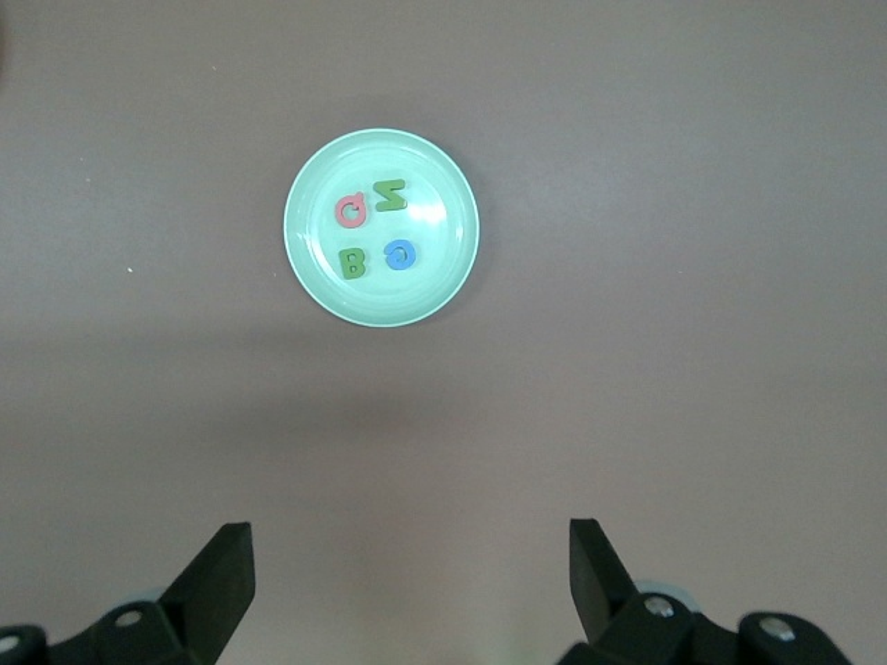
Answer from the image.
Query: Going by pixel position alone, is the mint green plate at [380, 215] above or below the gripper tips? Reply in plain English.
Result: The mint green plate at [380, 215] appears above the gripper tips in the photo.
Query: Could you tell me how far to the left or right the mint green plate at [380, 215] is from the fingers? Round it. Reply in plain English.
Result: For the mint green plate at [380, 215]: 2 inches left.
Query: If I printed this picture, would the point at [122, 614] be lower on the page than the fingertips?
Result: Yes.
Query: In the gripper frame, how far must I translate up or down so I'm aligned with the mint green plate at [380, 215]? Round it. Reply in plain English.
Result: Offset is 5 inches up.
